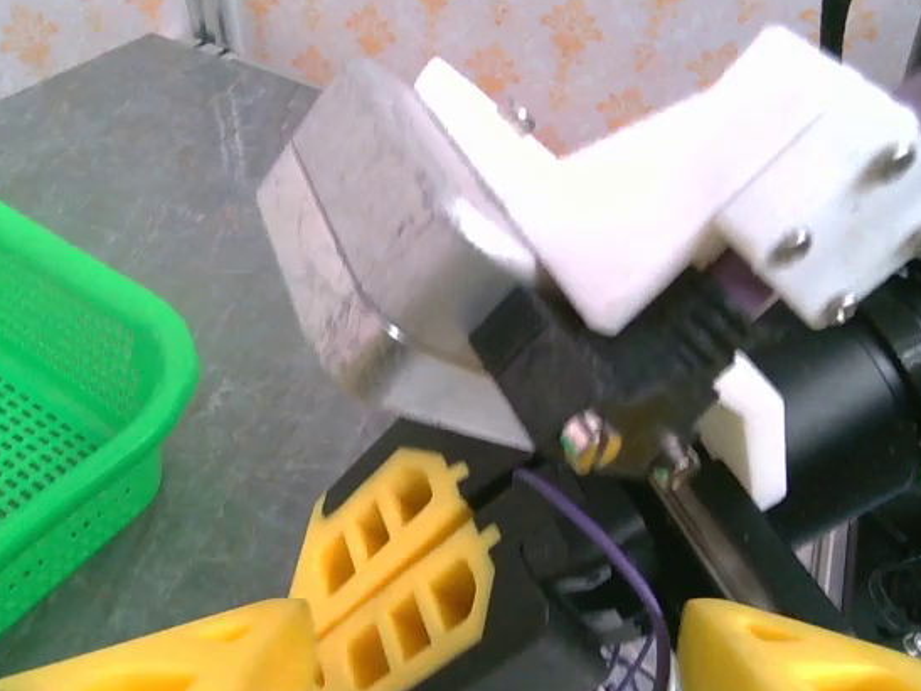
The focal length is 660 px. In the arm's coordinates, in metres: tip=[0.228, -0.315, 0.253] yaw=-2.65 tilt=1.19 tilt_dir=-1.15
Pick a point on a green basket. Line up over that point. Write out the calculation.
Green basket: pixel (78, 366)
Going straight down, the gripper lands at: (476, 679)
Error right in the image ≈ -0.203 m
Error up in the image ≈ 0.214 m
Image right, in the arm's axes = (cos(yaw), sin(yaw)) = (cos(-2.65), sin(-2.65)) = (-0.882, -0.472)
Image up, in the arm's axes = (-sin(yaw), cos(yaw)) = (0.472, -0.882)
Move = error right × image right + error up × image up = -0.203 × (-0.882, -0.472) + 0.214 × (0.472, -0.882) = (0.280, -0.093) m
New position = tip + move = (0.228, -0.315) + (0.280, -0.093) = (0.508, -0.408) m
Length of the move = √(0.280² + (-0.093)²) = 0.295 m
Already lined up (within 0.02 m)? 0.295 ≥ 0.02, so no
